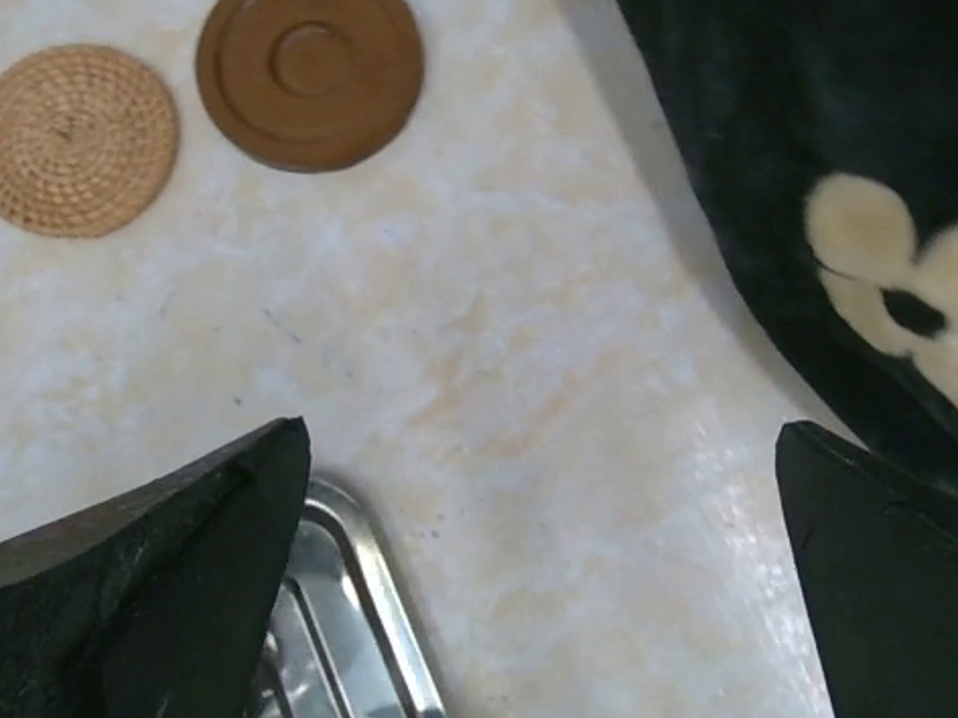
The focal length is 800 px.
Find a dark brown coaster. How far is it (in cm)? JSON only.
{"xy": [311, 43], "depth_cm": 38.3}
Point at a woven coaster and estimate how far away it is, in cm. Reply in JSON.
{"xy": [72, 145], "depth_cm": 37.5}
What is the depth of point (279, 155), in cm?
37.3
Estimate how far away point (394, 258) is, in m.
0.373
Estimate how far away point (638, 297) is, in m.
0.371
